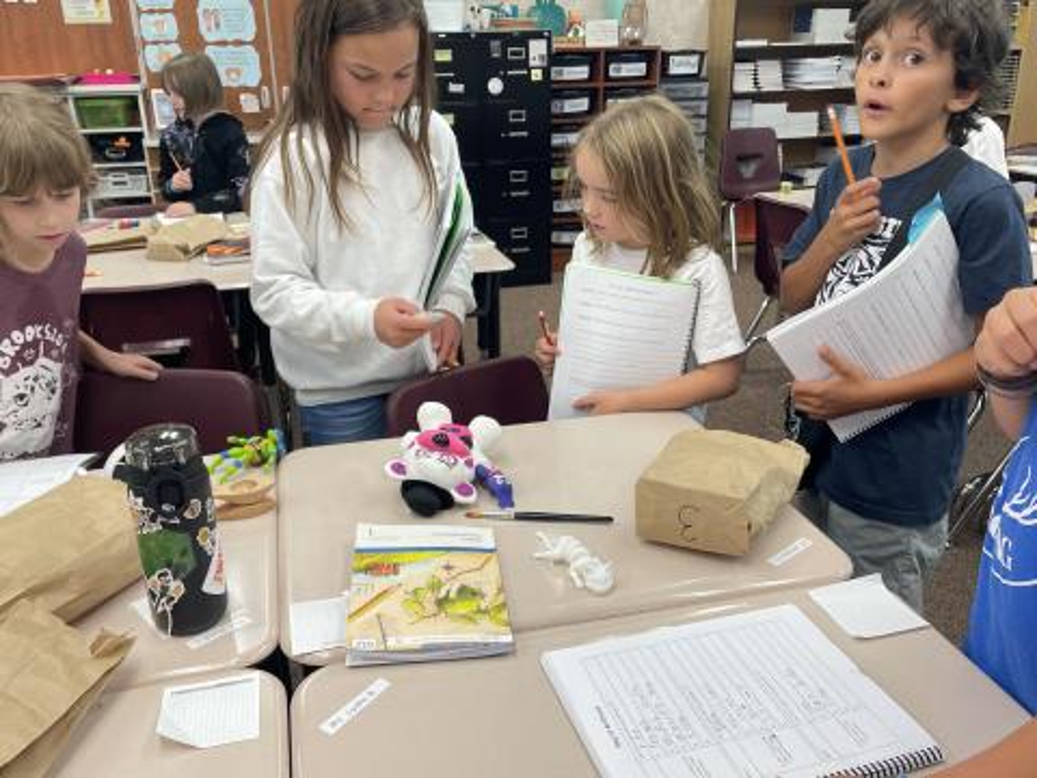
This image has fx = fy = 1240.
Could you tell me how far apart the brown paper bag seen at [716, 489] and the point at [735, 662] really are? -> 0.21m
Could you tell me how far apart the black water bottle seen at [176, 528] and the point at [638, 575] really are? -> 0.52m
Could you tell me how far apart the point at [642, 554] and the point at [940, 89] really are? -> 0.74m
